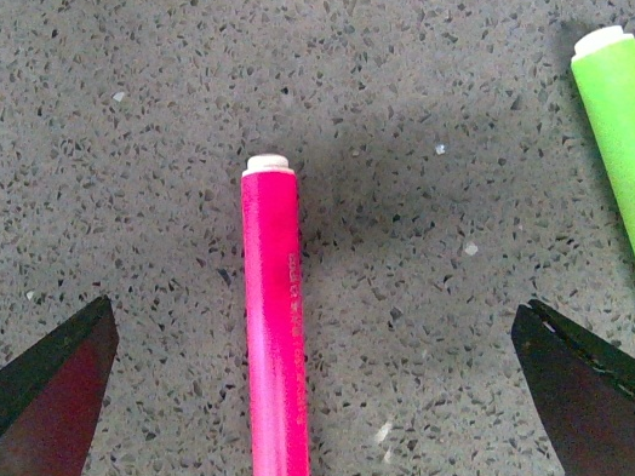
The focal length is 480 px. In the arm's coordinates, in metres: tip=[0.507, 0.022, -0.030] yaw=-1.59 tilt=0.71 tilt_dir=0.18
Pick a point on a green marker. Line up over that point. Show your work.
Green marker: at (616, 137)
Spot straight below the gripper: (314, 305)
Error right in the image ≈ 0.078 m
Error up in the image ≈ 0.044 m
Image right, in the arm's axes = (cos(yaw), sin(yaw)) = (cos(-1.59), sin(-1.59)) = (-0.019, -1.000)
Image up, in the arm's axes = (-sin(yaw), cos(yaw)) = (1.000, -0.019)
Move = error right × image right + error up × image up = 0.078 × (-0.019, -1.000) + 0.044 × (1.000, -0.019) = (0.043, -0.079) m
Goal = tip + move = (0.507, 0.022) + (0.043, -0.079) = (0.550, -0.057) m
Length of the move = √(0.043² + (-0.079)²) = 0.090 m
Lined up before moving (within 0.02 m)? 0.090 ≥ 0.02, so no
